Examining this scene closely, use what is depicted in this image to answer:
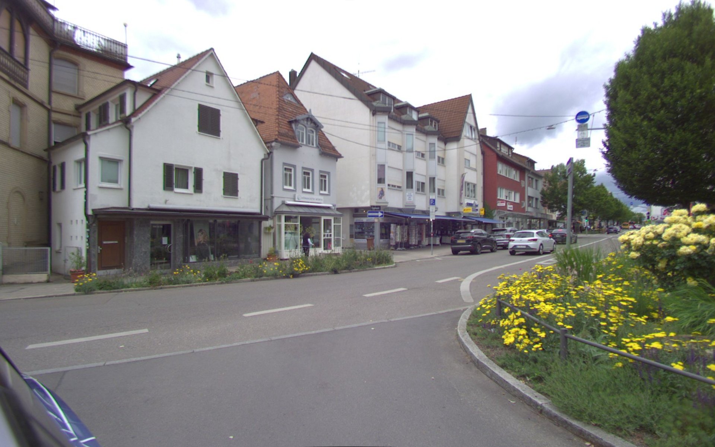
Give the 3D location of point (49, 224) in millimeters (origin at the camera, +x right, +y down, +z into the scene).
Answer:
(-14521, 81, 17847)

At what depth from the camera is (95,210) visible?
14135 mm

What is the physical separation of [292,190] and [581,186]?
45048mm

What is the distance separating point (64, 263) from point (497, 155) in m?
39.9

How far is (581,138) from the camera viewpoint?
57.7 feet

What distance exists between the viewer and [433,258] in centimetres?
2270

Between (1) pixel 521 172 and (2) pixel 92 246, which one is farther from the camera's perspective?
(1) pixel 521 172

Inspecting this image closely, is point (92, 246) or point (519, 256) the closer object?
point (92, 246)

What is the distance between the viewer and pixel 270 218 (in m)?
20.7

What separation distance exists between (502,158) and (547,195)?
1516cm

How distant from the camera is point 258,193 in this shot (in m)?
19.9

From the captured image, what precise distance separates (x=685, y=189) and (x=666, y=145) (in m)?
1.60

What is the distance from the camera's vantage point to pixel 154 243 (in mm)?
15823

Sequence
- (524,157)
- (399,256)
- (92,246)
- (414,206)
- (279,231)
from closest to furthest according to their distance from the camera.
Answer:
(92,246)
(279,231)
(399,256)
(414,206)
(524,157)

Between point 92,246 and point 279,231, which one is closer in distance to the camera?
point 92,246

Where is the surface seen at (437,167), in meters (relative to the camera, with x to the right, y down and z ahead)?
(8.17, -5.11, 35.38)

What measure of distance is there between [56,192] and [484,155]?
38.4 meters

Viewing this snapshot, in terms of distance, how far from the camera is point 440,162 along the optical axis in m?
36.5

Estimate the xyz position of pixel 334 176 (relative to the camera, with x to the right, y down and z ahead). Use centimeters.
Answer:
(-119, -303, 2496)

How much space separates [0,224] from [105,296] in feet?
25.9

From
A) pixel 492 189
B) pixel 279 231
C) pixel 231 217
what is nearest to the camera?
pixel 231 217

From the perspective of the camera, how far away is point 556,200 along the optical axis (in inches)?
2042

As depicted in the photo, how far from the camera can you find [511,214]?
4313cm
